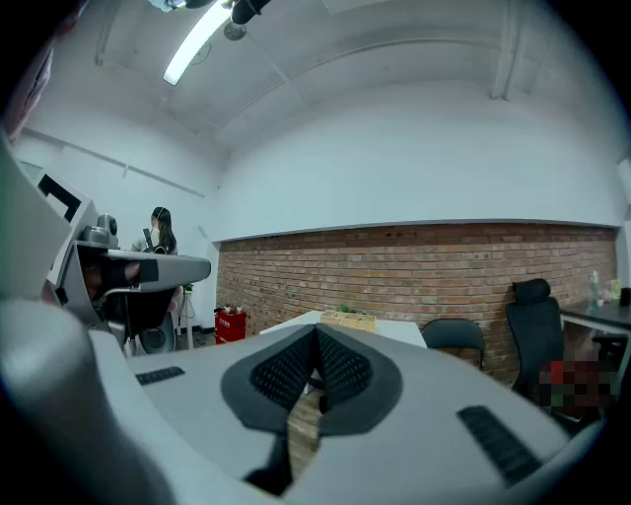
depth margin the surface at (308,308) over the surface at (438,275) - 40 centimeters
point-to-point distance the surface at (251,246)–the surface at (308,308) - 100 centimeters
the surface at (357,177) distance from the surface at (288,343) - 119 centimeters
